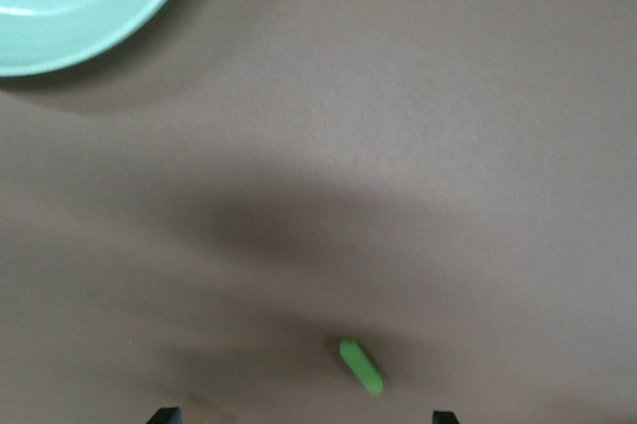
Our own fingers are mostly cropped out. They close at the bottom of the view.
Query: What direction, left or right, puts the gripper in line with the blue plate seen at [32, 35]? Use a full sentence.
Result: Relative to the gripper, the blue plate is on the left.
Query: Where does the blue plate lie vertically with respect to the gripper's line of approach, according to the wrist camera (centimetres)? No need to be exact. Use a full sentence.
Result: Measured in the wrist cam image, the blue plate's vertical distance from the end effector's aim line is 16 centimetres up.
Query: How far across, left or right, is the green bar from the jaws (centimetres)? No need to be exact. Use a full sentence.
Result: Seen from the wrist camera, the green bar is offset from the fingertips by 2 centimetres right.
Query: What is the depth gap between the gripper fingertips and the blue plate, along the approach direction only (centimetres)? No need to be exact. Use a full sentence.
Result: Counting only the direction the gripper points, the blue plate is ahead of the jaw tips by 4 centimetres.
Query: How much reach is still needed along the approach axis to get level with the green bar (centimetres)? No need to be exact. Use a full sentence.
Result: The fingertips would come level with the green bar after a forward move of 6 centimetres.
